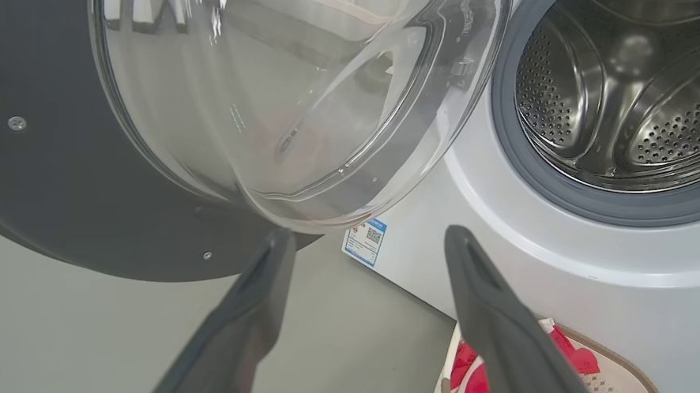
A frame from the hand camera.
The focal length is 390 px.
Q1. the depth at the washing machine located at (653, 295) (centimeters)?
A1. 46.4 cm

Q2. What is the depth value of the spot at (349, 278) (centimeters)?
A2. 74.3 cm

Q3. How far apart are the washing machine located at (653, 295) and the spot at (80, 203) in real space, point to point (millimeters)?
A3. 591 mm

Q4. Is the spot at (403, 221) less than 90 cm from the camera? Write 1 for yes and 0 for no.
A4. 1

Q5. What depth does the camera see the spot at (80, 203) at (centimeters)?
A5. 21.6 cm

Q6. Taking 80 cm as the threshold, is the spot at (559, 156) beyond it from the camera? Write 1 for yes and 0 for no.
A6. 0

